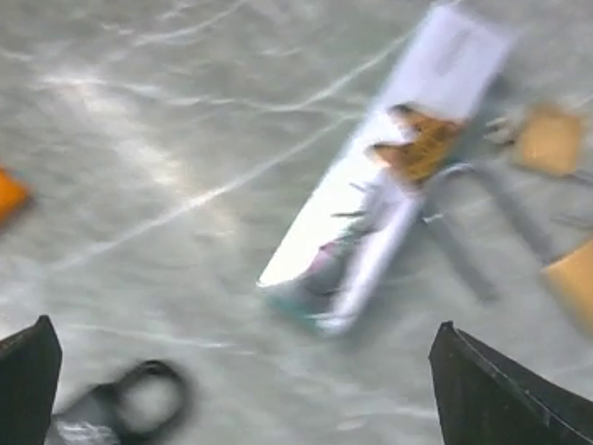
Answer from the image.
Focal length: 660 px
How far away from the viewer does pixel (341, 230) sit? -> 34.5 cm from the camera.
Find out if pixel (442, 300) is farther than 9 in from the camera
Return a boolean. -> true
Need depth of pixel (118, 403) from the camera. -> That's 36.3 cm.
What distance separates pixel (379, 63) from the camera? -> Its depth is about 40.7 cm.
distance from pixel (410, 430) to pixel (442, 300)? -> ~7.5 cm
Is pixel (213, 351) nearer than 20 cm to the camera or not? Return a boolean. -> false
